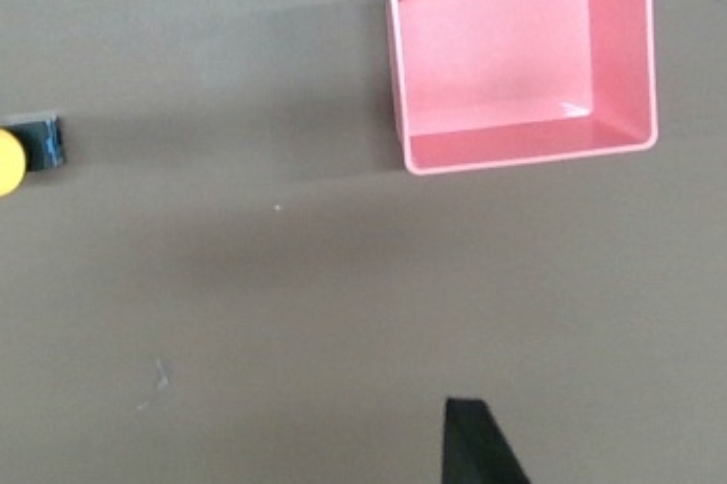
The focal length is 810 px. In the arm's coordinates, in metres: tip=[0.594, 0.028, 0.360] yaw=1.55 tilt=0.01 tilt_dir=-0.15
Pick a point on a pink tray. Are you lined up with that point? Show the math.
Pink tray: at (524, 63)
Where the gripper would land: (245, 145)
Error right in the image ≈ 0.179 m
Error up in the image ≈ 0.052 m
Image right, in the arm's axes = (cos(yaw), sin(yaw)) = (cos(1.55), sin(1.55)) = (0.021, 1.000)
Image up, in the arm's axes = (-sin(yaw), cos(yaw)) = (-1.000, 0.021)
Move = error right × image right + error up × image up = 0.179 × (0.021, 1.000) + 0.052 × (-1.000, 0.021) = (-0.048, 0.180) m
Target = tip + move = (0.594, 0.028) + (-0.048, 0.180) = (0.546, 0.208) m
Length of the move = √((-0.048)² + 0.180²) = 0.186 m
Lined up (within 0.02 m)? 0.186 ≥ 0.02, so no
